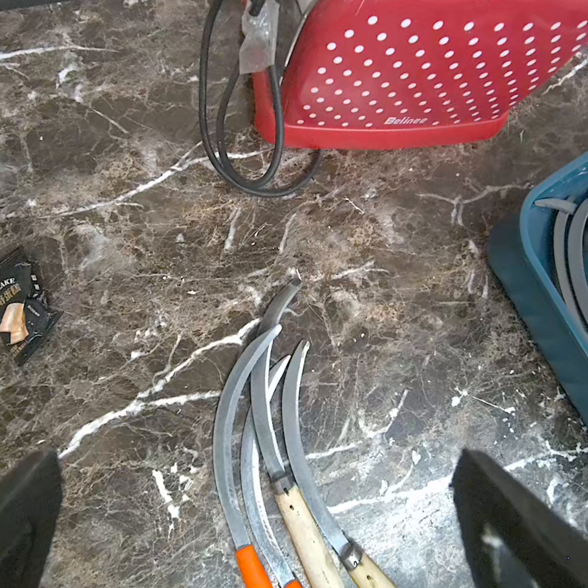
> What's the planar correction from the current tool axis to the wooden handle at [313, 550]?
0.042 meters right and 0.253 meters down
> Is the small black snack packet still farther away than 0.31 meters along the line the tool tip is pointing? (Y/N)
N
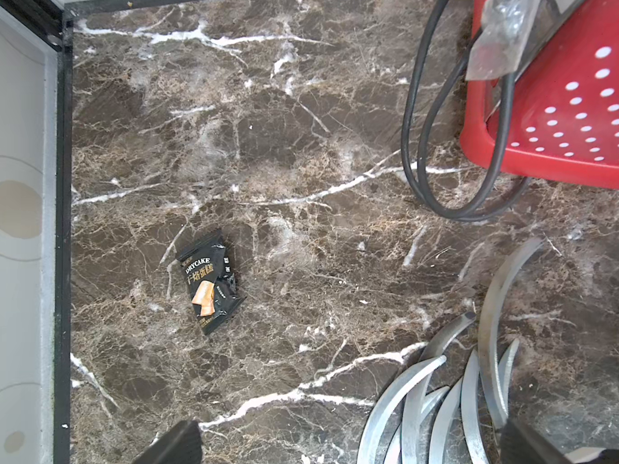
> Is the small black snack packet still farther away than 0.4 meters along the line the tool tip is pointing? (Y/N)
N
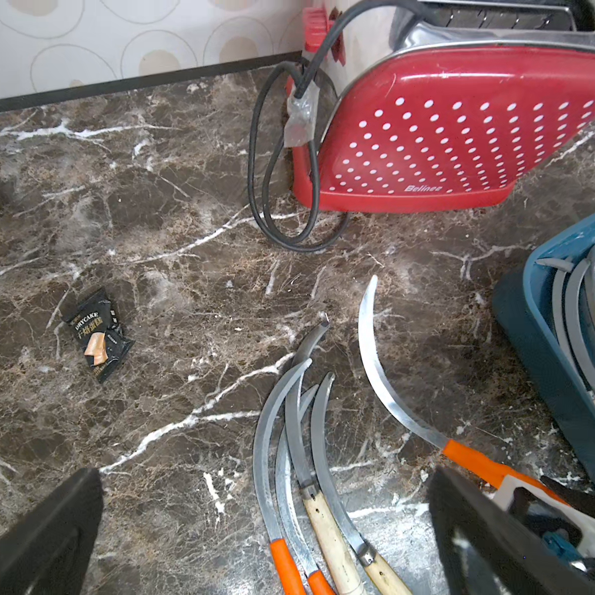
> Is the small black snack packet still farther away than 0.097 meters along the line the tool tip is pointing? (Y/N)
Y
